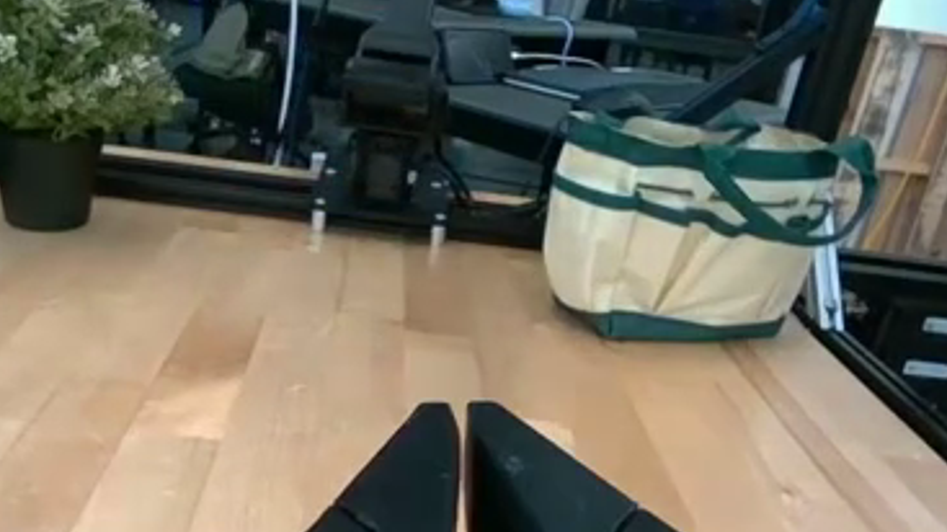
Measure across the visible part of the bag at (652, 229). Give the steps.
True span ≈ 21.1 cm
Edge pixels: (548, 223), (837, 241)
Span in pixels = √((837 - 548)² + (241 - 223)²) = 290 px
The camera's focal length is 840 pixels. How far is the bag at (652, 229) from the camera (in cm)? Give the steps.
Distance = focal length · true span / span in pixels = 840 · 21.1 / 290 = 61.1 cm
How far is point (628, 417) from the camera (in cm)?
51.4
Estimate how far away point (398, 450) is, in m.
0.089
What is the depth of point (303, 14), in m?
1.250
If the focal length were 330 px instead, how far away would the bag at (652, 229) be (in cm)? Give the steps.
Distance = focal length · true span / span in pixels = 330 · 21.1 / 290 = 24.0 cm
